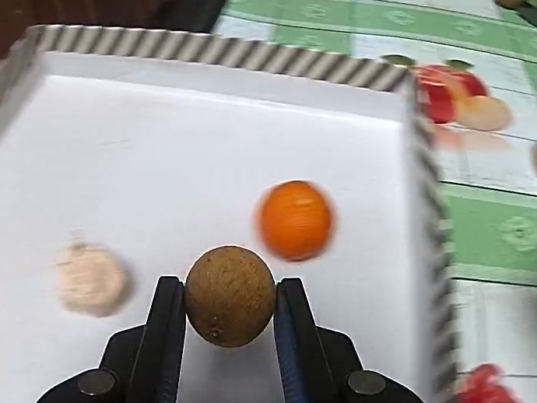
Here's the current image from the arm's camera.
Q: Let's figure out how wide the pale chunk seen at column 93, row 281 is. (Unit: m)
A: 0.031 m
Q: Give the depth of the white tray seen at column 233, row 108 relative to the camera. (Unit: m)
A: 0.267 m
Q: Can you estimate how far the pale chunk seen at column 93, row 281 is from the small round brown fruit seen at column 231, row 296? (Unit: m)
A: 0.085 m
